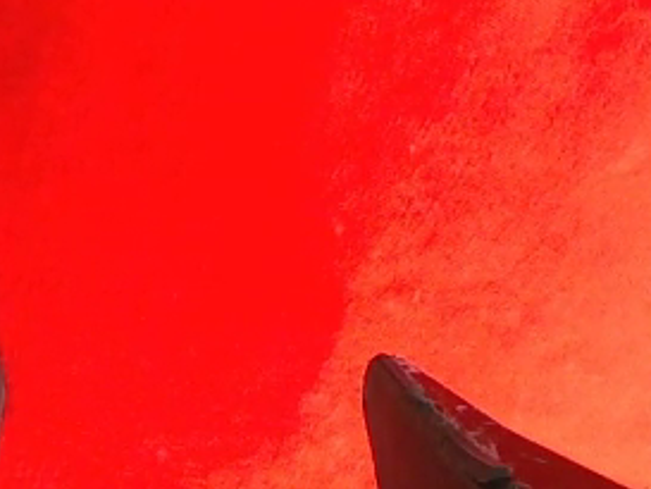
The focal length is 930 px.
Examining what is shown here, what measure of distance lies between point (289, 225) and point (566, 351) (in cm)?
6.9

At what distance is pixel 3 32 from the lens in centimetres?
12.9

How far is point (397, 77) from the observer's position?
15.7 centimetres

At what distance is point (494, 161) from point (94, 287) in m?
0.074

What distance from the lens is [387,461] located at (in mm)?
141

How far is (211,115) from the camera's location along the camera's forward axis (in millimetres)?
146

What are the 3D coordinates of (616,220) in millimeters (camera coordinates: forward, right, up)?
(187, 55, 4)

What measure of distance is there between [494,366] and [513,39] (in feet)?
0.207

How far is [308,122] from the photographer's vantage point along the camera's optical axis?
154 millimetres

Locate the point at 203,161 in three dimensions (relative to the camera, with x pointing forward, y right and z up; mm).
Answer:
(148, -20, 13)

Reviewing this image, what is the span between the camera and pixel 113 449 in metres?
0.158

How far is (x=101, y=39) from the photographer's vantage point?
13.5 centimetres

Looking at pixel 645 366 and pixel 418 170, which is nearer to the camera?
pixel 418 170

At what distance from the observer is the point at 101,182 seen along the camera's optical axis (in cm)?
14.2

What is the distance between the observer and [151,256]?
15.0cm

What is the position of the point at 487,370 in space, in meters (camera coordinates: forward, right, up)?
(0.187, 0.031, -0.025)

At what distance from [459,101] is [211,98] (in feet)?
0.145

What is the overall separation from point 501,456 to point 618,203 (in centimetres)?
9.4

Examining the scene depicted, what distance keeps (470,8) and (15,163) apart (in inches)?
3.09

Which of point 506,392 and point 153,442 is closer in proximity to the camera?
point 153,442
